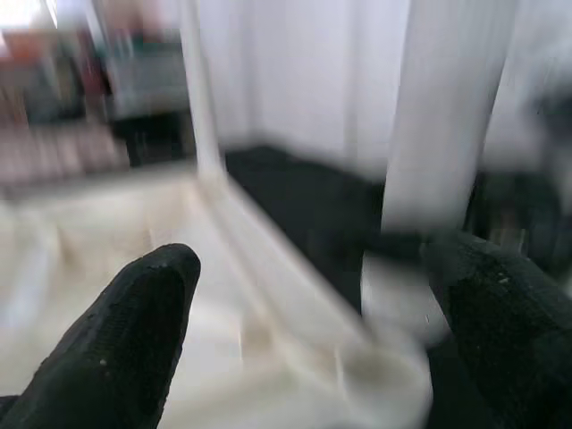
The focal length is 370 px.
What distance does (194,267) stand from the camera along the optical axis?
97mm

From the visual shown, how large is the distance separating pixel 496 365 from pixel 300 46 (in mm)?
861

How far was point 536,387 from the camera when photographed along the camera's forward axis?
6.1cm

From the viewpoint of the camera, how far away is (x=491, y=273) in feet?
0.24

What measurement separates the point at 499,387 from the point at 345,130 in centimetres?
75.1

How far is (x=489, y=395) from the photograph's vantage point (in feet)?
0.23

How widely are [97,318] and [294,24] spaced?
88.5 centimetres

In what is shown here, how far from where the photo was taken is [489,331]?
0.232 ft

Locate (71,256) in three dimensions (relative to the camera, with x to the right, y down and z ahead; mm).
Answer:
(-226, 46, 375)

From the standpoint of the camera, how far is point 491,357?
0.07 meters

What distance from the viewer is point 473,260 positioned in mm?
79

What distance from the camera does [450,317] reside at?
8.3 cm

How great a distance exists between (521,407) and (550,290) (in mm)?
21

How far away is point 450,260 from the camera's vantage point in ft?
0.28

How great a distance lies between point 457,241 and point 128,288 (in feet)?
0.25

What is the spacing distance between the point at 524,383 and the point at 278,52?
3.044 ft

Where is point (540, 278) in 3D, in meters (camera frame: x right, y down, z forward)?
(0.048, 0.013, 0.069)

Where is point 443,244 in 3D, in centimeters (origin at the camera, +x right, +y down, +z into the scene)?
(3.9, 0.8, 9.2)
